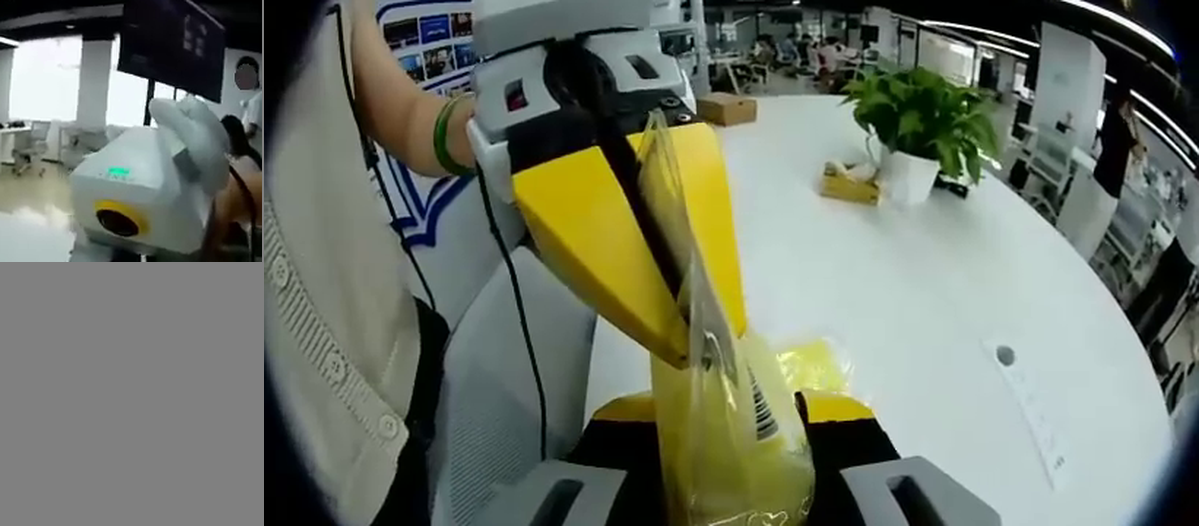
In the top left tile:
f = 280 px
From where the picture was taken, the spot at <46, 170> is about 477 centimetres away.
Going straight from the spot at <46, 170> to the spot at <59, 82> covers 175 centimetres.
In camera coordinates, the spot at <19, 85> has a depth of 546 centimetres.
